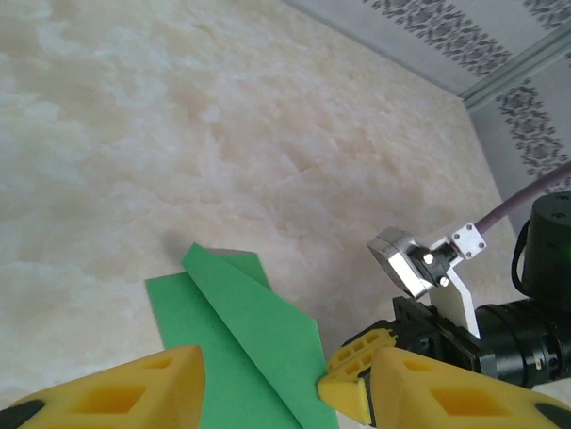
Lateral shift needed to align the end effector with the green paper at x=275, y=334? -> left by 8 mm
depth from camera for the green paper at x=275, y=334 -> about 252 mm
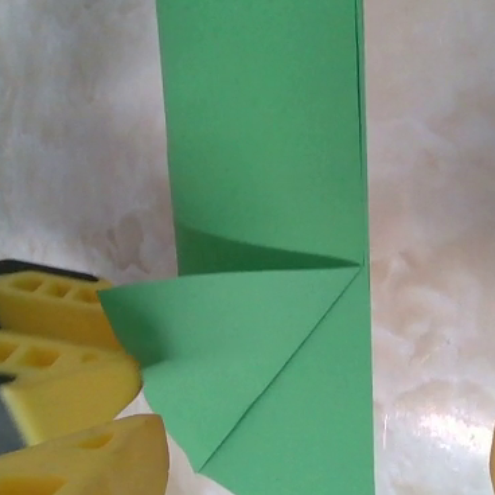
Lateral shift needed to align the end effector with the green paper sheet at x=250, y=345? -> left by 25 mm
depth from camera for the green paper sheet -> about 174 mm
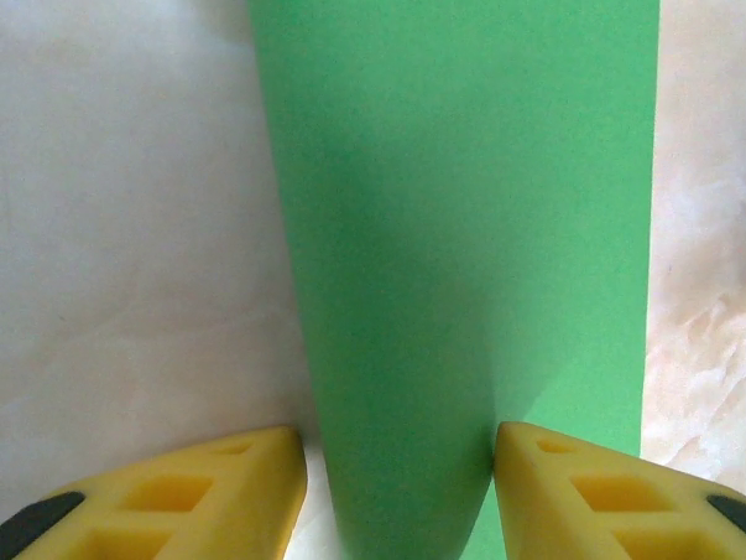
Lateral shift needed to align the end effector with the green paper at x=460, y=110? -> right by 12 mm
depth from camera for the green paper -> about 85 mm
